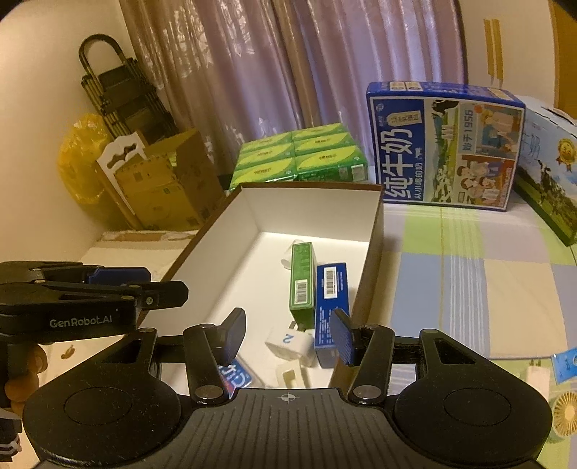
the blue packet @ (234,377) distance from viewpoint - 29.8 cm
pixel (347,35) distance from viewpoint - 97.4 cm
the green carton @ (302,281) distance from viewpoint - 35.0 cm
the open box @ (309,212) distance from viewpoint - 44.7 cm
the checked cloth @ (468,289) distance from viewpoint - 33.0 cm
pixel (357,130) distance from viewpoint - 132.9 cm
